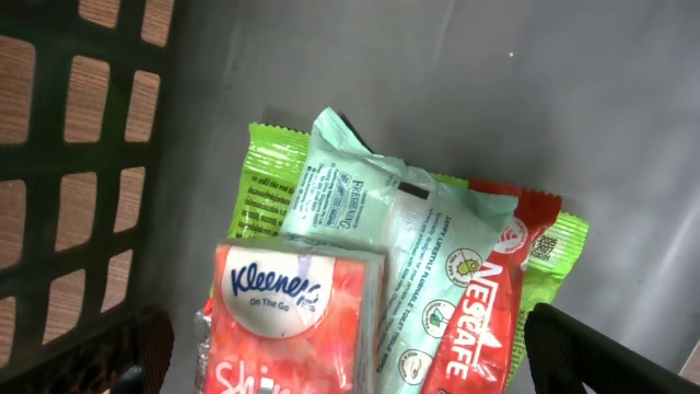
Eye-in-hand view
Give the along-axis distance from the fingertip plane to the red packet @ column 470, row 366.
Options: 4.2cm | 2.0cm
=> 2.0cm
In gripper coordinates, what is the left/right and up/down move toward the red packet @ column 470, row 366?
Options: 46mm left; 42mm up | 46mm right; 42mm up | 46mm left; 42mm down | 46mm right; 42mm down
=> 46mm right; 42mm down
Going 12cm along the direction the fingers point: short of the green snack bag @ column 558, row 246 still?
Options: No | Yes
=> No
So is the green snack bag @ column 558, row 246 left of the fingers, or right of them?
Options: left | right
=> right
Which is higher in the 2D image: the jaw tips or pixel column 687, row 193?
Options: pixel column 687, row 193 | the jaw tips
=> pixel column 687, row 193
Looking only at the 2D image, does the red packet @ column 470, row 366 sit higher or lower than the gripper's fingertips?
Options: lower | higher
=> lower
